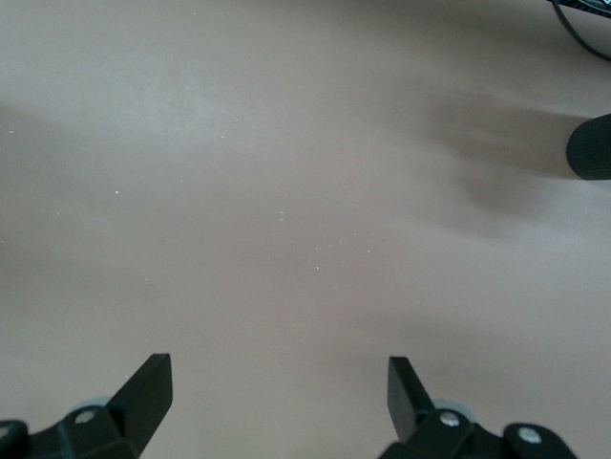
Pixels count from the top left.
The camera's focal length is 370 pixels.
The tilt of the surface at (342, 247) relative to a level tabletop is 0 degrees.
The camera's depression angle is 84 degrees.
